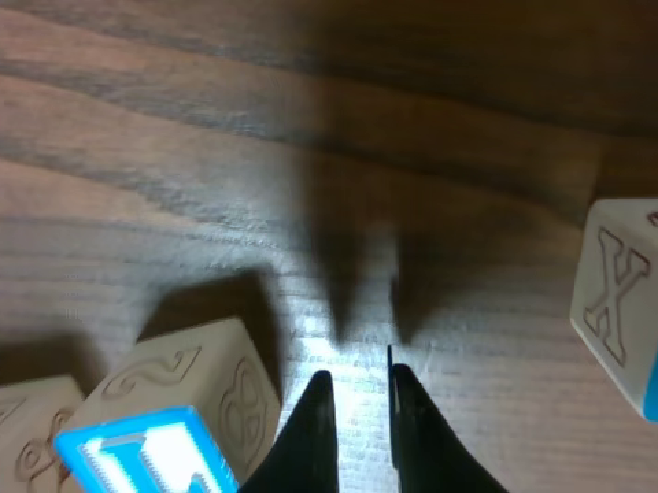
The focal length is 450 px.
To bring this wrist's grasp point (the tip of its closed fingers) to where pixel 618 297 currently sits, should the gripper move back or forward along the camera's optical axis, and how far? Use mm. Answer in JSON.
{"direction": "back", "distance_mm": 19}

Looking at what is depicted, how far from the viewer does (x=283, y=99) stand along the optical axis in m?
0.09

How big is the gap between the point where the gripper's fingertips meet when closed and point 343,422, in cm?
2.3

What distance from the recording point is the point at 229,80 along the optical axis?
87 millimetres

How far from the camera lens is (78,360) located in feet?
0.38

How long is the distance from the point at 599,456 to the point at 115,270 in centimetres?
12.9

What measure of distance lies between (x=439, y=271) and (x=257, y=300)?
0.04 meters

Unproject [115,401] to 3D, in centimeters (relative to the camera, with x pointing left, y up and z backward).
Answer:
(4.1, -3.0, -8.8)

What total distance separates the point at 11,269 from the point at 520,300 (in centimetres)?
11.9

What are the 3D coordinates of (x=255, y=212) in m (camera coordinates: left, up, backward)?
(0.016, 0.007, -0.097)

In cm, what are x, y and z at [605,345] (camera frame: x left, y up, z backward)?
(-5.2, -1.9, -8.0)

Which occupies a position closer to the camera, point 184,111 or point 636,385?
point 636,385

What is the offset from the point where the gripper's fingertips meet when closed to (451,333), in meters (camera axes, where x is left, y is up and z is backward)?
(-0.024, 0.014, -0.007)

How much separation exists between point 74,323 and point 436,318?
0.289 ft

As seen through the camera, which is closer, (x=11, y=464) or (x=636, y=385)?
(x=636, y=385)

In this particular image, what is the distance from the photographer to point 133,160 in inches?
3.75

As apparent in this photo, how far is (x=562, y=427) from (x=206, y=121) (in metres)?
0.11

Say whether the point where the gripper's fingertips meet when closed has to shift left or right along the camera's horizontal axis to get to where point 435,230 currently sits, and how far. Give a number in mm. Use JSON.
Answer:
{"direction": "right", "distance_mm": 18}

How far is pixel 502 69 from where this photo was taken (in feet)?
0.27

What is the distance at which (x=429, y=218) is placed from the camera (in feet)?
0.30

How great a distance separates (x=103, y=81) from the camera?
0.09 m

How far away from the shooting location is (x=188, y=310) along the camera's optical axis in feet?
0.35

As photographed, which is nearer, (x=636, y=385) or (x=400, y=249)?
(x=636, y=385)

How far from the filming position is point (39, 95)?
92mm

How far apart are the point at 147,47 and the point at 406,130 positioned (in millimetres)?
52
